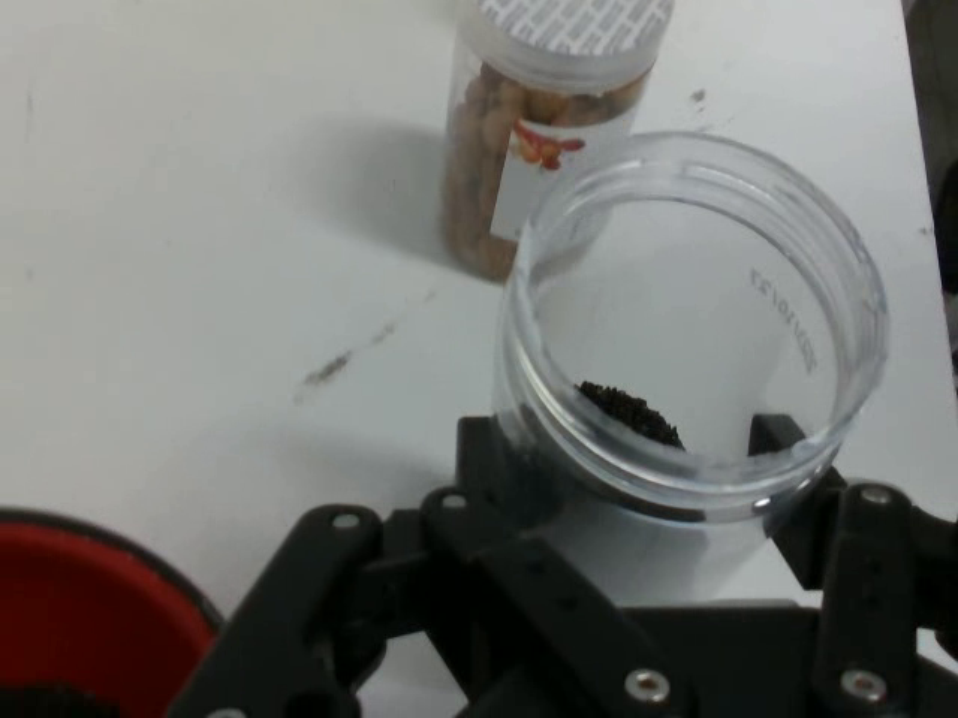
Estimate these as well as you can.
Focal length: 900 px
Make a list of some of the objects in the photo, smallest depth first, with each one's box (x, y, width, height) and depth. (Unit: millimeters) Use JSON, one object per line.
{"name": "red bowl", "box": [0, 510, 222, 208], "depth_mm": 246}
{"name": "jar of brown nuts", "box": [442, 0, 232, 281], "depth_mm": 269}

